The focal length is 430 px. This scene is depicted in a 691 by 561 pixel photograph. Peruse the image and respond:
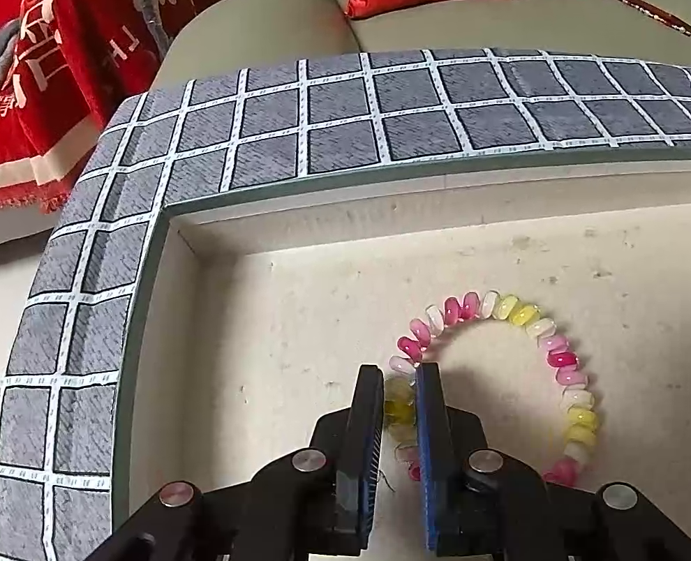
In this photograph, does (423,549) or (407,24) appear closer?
(423,549)

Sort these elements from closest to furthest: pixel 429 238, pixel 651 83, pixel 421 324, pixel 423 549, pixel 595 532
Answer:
pixel 595 532
pixel 423 549
pixel 421 324
pixel 429 238
pixel 651 83

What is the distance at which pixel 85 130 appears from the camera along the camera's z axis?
0.585 meters

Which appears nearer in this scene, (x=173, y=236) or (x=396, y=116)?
(x=173, y=236)

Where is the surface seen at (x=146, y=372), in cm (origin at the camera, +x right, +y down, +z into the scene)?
(-6.3, 2.8, 12.2)

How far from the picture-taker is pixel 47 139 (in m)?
0.549

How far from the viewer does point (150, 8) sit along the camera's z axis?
0.446 meters

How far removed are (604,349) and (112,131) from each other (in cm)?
30.2

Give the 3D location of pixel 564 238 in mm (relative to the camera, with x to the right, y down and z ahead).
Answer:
(85, -16, 152)

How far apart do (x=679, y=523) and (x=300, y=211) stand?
16.9 cm

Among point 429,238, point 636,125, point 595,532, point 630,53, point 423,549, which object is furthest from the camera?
point 630,53

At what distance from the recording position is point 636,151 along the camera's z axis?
13.6 cm

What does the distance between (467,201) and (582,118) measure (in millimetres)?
110

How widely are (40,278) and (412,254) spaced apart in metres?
0.189

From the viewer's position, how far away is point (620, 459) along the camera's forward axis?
4.13 inches

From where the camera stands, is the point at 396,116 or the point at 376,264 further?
the point at 396,116

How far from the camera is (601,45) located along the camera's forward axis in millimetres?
391

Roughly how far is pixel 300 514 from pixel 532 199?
134 mm

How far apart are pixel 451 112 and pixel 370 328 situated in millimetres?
133

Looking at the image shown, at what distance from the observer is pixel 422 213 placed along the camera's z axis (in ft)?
0.511

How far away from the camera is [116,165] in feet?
0.744

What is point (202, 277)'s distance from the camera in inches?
6.48

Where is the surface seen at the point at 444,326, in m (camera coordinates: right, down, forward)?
(0.033, 0.015, 0.140)
